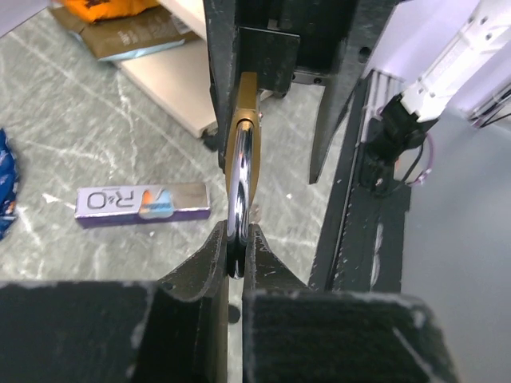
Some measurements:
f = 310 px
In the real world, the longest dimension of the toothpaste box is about 18.4 cm.
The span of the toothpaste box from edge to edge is 5.6 cm.
